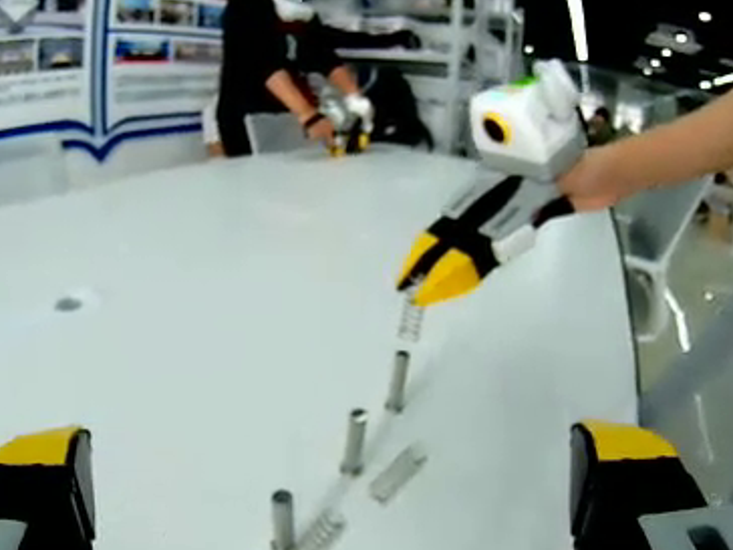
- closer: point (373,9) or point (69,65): point (69,65)
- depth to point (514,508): 0.26 m
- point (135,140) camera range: 2.05 m
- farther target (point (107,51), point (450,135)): point (450,135)
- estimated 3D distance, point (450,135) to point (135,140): 1.79 m
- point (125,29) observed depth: 1.72 m
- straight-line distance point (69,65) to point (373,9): 2.61 m
